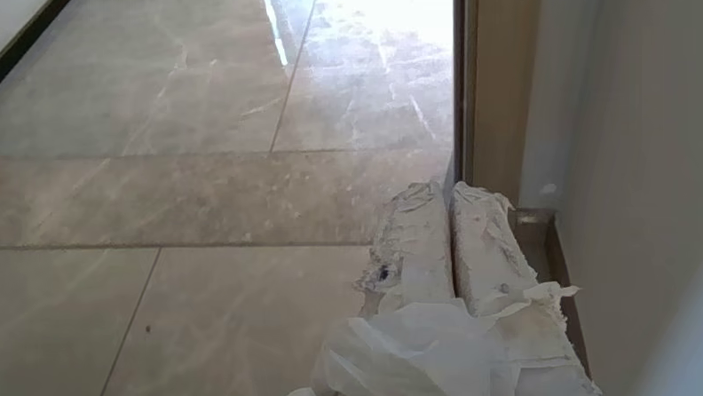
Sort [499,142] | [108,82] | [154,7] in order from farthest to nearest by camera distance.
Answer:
[154,7] → [108,82] → [499,142]

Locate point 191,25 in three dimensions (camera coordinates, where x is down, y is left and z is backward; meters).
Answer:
(-0.476, 0.442, -1.662)

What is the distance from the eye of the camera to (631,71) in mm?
549

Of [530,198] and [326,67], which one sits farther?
[326,67]

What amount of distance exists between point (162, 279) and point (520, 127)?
25.57 inches

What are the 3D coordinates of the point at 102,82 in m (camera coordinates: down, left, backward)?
(-0.286, 0.618, -1.499)

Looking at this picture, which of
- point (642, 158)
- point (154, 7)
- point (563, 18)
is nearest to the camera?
point (642, 158)

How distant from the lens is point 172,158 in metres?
1.251

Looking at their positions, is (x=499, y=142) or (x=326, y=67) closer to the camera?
(x=499, y=142)

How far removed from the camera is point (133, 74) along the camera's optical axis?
4.956ft

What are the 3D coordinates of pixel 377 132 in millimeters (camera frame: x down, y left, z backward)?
(-136, -56, -1228)

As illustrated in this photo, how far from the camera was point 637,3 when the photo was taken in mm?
531

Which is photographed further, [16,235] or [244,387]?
[16,235]

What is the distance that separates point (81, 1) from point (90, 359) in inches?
52.18

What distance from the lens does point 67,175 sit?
49.32 inches

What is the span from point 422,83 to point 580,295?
72.4 cm

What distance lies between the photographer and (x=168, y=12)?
1.729m

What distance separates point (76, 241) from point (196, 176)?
25.2 cm

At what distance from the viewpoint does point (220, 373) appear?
0.869 meters

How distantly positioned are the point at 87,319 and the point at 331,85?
0.726m

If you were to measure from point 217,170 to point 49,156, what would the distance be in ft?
1.304

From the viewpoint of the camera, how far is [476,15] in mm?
691

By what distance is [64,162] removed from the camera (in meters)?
1.285
